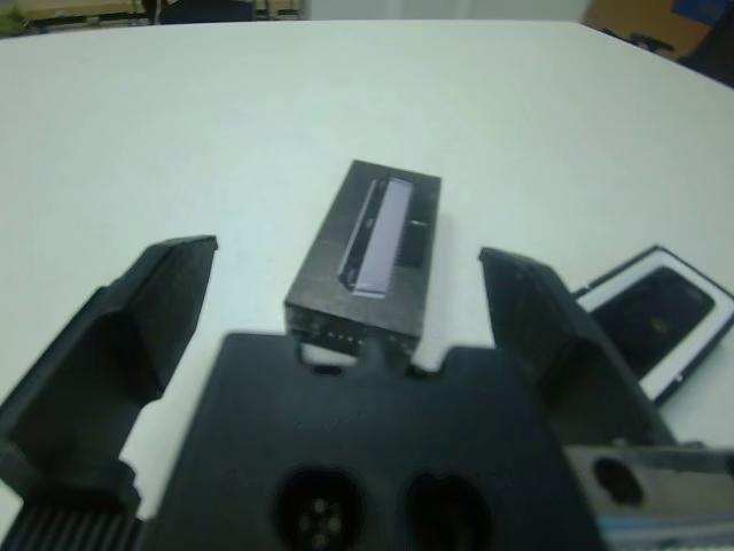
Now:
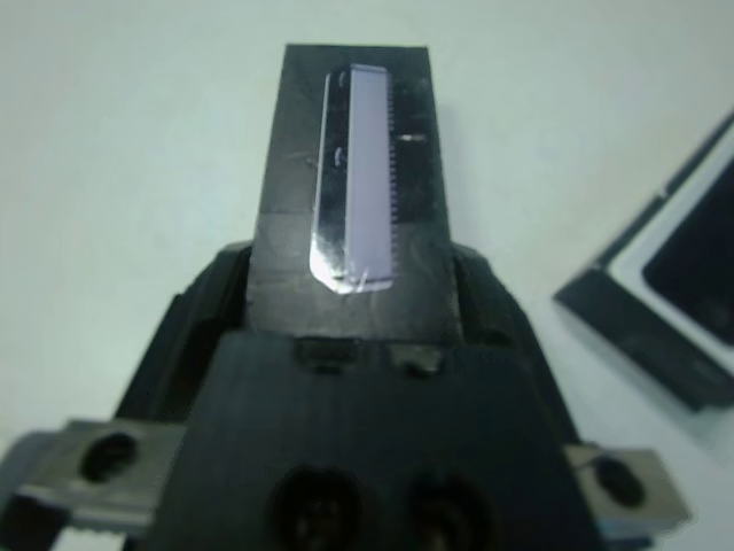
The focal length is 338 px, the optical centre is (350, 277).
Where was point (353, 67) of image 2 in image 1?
[392, 179]
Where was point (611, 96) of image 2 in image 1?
[572, 228]
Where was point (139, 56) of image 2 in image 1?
[248, 150]
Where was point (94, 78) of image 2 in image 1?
[215, 156]
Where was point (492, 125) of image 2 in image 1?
[483, 232]
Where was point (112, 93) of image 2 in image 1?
[226, 168]
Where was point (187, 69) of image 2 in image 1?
[279, 163]
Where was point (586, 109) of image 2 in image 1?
[552, 233]
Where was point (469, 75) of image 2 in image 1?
[470, 199]
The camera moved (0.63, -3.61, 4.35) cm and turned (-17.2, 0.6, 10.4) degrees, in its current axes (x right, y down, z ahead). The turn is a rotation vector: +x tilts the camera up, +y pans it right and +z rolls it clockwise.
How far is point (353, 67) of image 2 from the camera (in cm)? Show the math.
In image 1: (392, 179)
Lens distortion: small
With the camera's turn undone = (392, 179) rotated by (17.2, -0.6, -10.4) degrees = (363, 48)
Disparity in y = 48 - 67 = -19 px
Pixels from centre = 48 - 277 = -229 px
Depth = (focal length * move down - pixels from centre * move ahead) / disparity = (338 * (-3.61) - (-229) * 4.35) / (-19) = (-1220.18 - (-996.15)) / (-19) = -224.03 / (-19) = 11.8 cm
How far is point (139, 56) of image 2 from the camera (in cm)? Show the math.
In image 1: (248, 150)
Lens distortion: small
With the camera's turn undone = (248, 150) rotated by (17.2, -0.6, -10.4) degrees = (191, 42)
Disparity in x = 191 - 139 = 52 px
Pixels from centre = 191 - 350 = -159 px
Depth = (focal length * move right - pixels from centre * move ahead) / disparity = (338 * 0.63 - (-159) * 4.35) / 52 = (212.94 - (-691.65)) / 52 = 904.59 / 52 = 17.4 cm
